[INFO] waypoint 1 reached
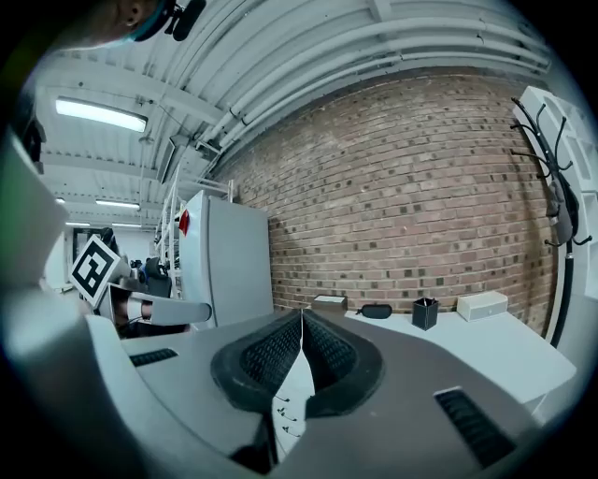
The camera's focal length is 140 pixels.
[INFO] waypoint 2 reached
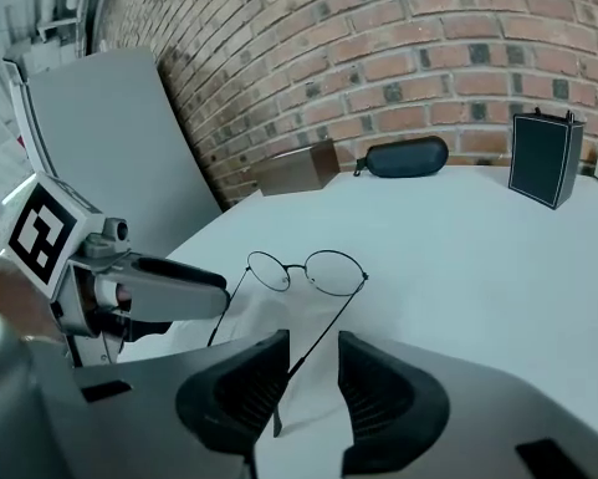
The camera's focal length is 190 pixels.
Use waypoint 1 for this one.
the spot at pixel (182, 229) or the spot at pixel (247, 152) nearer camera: spot at pixel (182, 229)
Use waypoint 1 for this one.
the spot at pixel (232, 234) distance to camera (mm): 835
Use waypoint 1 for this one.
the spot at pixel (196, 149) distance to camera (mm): 1412
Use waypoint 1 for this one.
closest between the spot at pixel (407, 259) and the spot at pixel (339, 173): spot at pixel (407, 259)
